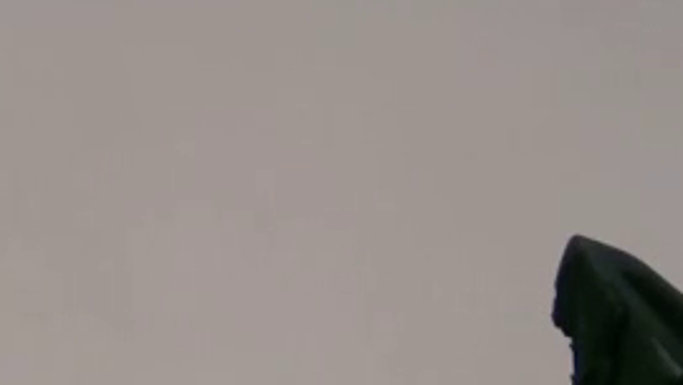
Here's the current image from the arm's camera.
In this image, the depth of the spot at pixel x=279, y=343 is roughly 34.0 centimetres.
The estimated depth of the spot at pixel x=271, y=3 from the camera is 53.7 centimetres.
From the camera's viewpoint, the farther of the spot at pixel x=168, y=94 and the spot at pixel x=158, y=310 is the spot at pixel x=168, y=94.
The camera's distance to the spot at pixel x=69, y=378 comes out to 31.8 centimetres.
The camera is separated from the spot at pixel x=11, y=69 by 45.8 centimetres.
The range from the camera to the spot at pixel x=34, y=203 is 38.1 centimetres.
The real-world distance between the spot at pixel x=158, y=310 and the spot at pixel x=11, y=69 is approximately 20.0 centimetres.
